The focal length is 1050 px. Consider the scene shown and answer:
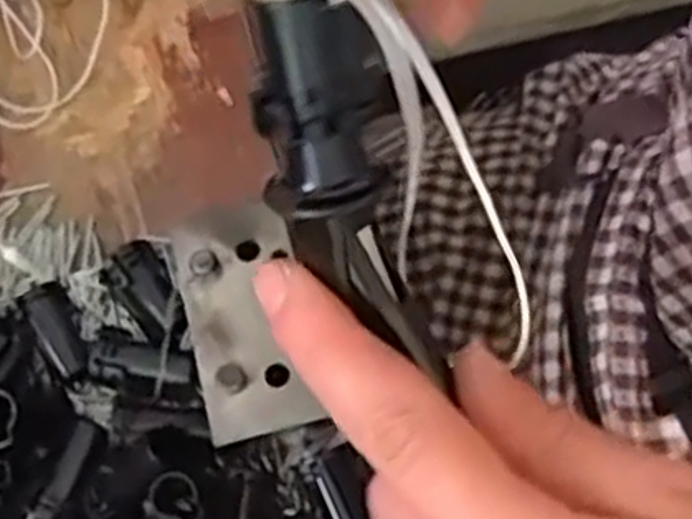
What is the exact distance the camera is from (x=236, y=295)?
1.173ft

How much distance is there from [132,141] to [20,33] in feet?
0.24

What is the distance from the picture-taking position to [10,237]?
0.41 meters

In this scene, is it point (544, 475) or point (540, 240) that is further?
point (540, 240)

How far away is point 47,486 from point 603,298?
0.22 m

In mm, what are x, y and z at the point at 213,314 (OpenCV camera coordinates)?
(-44, 19, 356)

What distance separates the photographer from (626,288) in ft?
1.32

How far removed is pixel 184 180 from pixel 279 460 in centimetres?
11.5

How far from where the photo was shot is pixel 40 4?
43.2cm

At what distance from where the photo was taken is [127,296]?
0.39 meters

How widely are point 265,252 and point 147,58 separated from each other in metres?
0.12

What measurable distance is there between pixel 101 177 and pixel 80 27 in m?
0.07

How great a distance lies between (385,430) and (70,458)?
0.19 m

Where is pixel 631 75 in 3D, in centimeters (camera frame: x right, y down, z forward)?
(14.6, -9.4, 53.3)

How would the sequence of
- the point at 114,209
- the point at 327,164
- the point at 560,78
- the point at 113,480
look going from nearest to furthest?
1. the point at 327,164
2. the point at 113,480
3. the point at 114,209
4. the point at 560,78

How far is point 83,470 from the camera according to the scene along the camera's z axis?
1.183 feet

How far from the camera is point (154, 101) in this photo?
1.384 feet

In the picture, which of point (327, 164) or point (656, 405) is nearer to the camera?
point (327, 164)

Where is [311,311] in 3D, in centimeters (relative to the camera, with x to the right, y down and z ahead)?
(-0.7, 1.0, 20.8)

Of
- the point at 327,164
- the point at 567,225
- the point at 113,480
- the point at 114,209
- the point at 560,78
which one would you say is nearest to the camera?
the point at 327,164

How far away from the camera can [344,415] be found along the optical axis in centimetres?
20.4

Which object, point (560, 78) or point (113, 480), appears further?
point (560, 78)

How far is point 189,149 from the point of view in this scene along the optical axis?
0.41 metres
